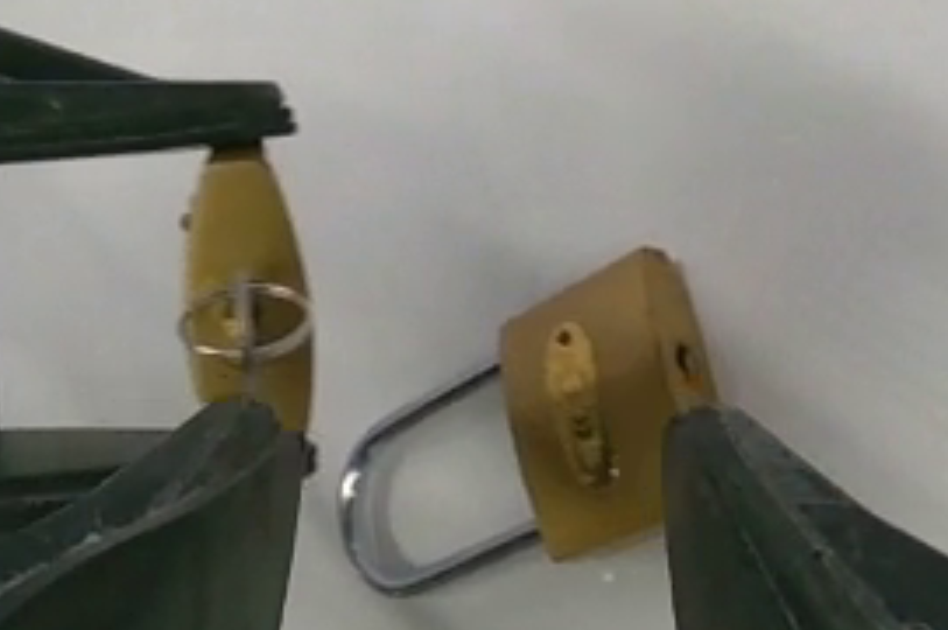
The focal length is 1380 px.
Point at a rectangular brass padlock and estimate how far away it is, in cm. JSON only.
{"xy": [613, 358], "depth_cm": 28.9}
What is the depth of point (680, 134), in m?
0.306
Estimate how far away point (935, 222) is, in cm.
26.0
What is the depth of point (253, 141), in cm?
20.7
